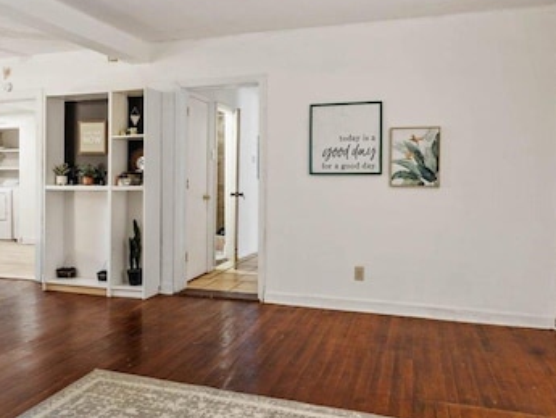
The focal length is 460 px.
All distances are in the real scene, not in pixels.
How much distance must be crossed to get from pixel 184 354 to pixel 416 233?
6.83 feet

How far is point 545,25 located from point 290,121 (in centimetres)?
216

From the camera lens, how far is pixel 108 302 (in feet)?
14.2

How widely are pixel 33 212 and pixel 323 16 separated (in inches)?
245

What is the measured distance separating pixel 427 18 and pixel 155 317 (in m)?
3.36

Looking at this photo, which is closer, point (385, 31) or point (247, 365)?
point (247, 365)

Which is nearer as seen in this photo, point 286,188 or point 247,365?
point 247,365

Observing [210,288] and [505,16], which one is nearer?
[505,16]

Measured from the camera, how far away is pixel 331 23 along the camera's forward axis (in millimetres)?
3870

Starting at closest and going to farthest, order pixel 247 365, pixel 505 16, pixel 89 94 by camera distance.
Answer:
pixel 247 365 < pixel 505 16 < pixel 89 94

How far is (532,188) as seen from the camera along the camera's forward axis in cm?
362

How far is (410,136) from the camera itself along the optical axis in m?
3.85

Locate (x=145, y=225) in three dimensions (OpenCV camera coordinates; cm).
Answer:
(-126, 13, 437)

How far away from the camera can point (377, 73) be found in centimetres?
388

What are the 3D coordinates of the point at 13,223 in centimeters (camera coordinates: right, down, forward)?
(-449, 21, 777)

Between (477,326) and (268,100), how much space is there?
8.43 feet

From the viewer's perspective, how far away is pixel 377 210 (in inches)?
156

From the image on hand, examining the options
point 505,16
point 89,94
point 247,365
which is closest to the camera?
point 247,365

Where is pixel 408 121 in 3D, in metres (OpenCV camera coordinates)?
(1.11, -0.75, 3.85)

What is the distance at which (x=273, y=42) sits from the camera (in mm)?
4124

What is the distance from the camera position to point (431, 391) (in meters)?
2.60

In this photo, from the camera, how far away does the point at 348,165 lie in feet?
13.2

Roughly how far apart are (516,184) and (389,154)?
101cm
